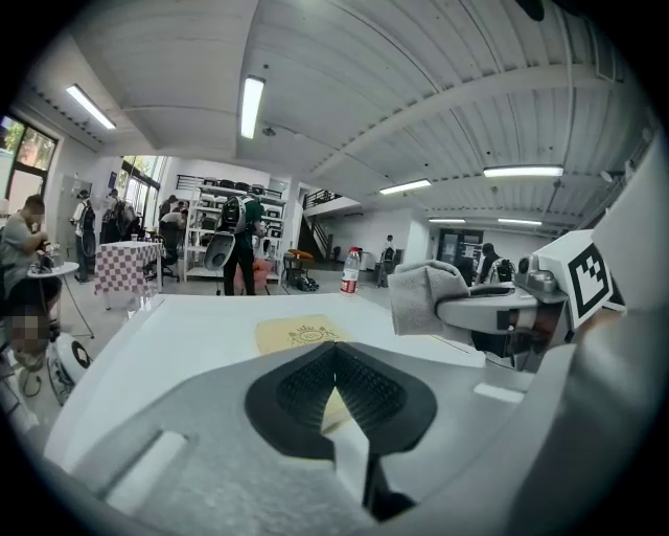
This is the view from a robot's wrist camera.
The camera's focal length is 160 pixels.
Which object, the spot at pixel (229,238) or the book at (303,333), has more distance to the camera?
Given the spot at pixel (229,238) and the book at (303,333), the farther one from the lens is the spot at pixel (229,238).
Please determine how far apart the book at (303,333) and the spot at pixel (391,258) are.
The actual distance between the book at (303,333) and the spot at pixel (391,258) is close to 520.5cm.
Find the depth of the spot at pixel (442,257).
From where the picture was taken, the spot at pixel (442,257) is about 565.7cm away.
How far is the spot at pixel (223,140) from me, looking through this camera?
The spot at pixel (223,140) sits 237.2cm from the camera.
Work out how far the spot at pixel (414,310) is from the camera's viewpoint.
The spot at pixel (414,310) lies at roughly 16.1cm from the camera.
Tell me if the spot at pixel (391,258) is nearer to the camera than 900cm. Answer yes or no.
yes
